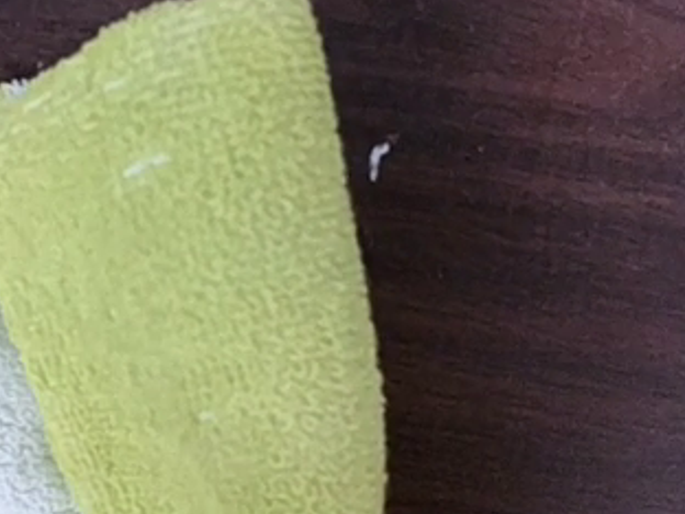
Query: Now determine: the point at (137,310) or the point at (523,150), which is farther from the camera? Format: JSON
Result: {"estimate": "point at (523,150)"}
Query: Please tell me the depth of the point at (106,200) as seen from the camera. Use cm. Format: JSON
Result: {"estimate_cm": 8.8}
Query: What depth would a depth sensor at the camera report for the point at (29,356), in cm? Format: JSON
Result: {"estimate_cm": 10.5}
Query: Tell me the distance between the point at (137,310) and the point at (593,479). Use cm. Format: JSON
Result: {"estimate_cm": 8.9}
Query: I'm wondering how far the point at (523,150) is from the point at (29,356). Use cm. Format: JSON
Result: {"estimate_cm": 8.8}
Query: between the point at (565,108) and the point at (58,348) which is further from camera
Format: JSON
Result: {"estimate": "point at (565,108)"}
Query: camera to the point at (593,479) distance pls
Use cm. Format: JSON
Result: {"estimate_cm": 12.9}
